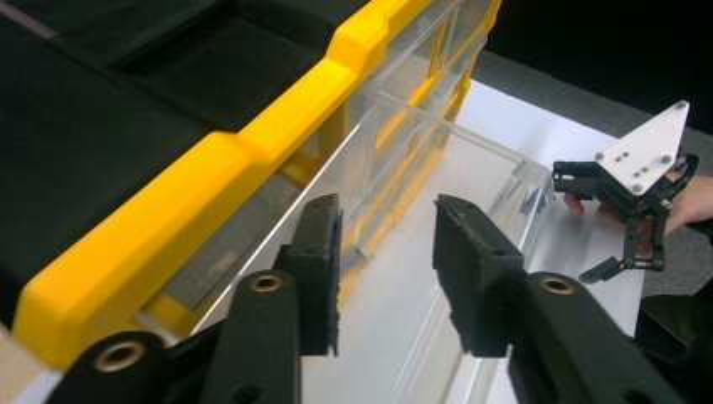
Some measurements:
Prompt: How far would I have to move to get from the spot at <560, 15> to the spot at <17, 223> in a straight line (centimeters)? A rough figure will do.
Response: Approx. 183 cm

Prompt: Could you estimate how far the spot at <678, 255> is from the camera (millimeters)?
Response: Approx. 1227 mm

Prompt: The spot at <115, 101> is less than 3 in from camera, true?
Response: No

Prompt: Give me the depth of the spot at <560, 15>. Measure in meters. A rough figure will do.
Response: Approx. 1.48 m

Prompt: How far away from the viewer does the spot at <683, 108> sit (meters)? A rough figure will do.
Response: Approx. 0.32 m

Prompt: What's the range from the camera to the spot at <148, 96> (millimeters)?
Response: Approx. 122 mm

